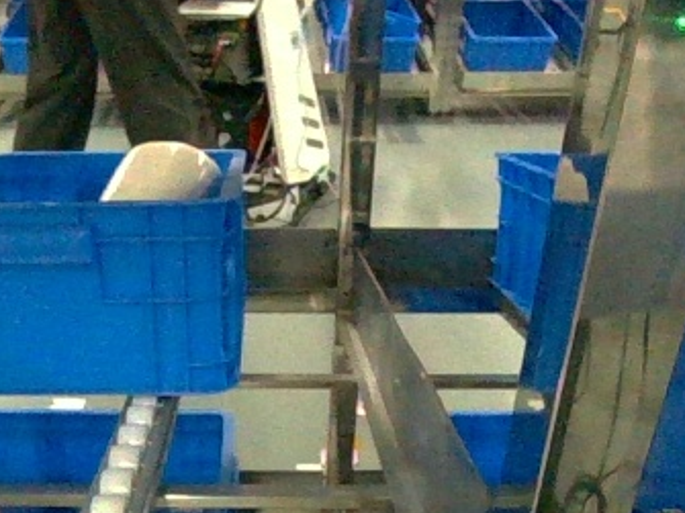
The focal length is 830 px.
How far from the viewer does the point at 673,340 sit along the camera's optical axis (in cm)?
25.9

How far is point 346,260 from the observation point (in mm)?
1052

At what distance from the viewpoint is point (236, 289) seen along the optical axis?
2.320ft

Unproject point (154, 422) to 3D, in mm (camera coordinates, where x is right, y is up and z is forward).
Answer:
(-152, -135, 654)

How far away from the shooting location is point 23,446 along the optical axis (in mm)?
1129

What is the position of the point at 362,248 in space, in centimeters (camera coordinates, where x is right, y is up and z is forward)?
(2.4, 0.9, 104.8)

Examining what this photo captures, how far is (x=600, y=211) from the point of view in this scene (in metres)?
0.243

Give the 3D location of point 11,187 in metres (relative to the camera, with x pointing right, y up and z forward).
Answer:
(-0.380, 0.080, 0.932)

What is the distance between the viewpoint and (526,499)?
0.285 meters

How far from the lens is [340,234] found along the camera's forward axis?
3.502 ft

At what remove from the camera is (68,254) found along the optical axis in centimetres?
61.1

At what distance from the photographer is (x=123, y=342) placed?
0.640 metres
